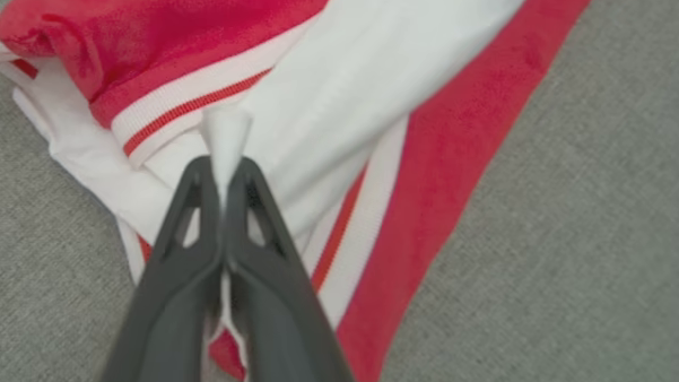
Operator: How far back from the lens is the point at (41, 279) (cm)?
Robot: Looks like 15.2cm.
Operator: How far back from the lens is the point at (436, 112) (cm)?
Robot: Looks like 17.8cm.
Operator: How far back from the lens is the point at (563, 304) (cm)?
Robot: Looks like 18.4cm.
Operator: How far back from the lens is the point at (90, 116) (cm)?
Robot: Looks like 15.7cm.
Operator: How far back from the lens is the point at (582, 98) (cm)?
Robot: Looks like 20.2cm.
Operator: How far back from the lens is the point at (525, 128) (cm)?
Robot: Looks like 19.4cm.
